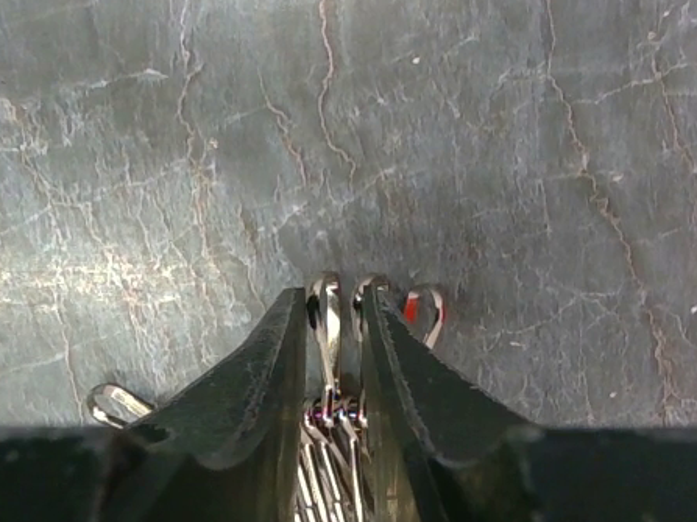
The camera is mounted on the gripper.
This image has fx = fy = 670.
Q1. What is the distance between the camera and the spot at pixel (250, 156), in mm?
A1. around 154 millimeters

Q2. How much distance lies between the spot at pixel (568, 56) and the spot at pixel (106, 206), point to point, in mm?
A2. around 112 millimeters

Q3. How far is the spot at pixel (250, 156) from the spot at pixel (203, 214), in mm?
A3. around 18 millimeters

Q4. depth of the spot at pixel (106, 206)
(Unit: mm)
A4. around 155 millimeters

